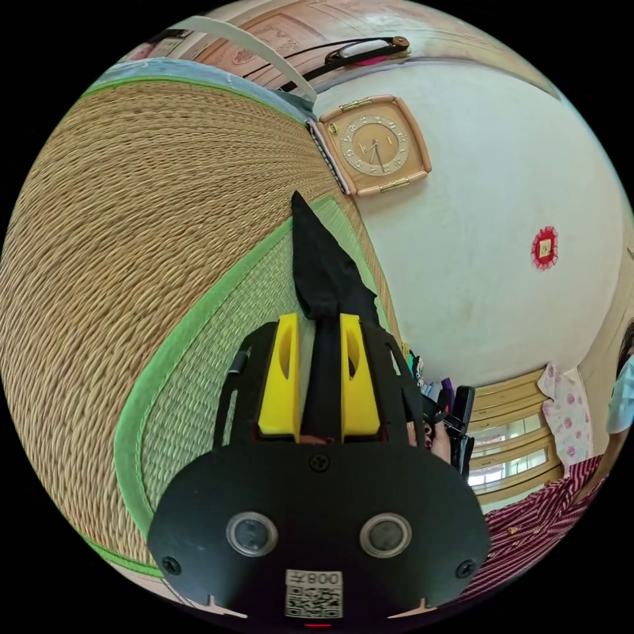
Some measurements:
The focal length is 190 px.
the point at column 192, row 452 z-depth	7.8 centimetres
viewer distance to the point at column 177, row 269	10.5 centimetres
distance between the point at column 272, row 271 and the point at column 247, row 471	19.5 centimetres
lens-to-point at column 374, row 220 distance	77.0 centimetres
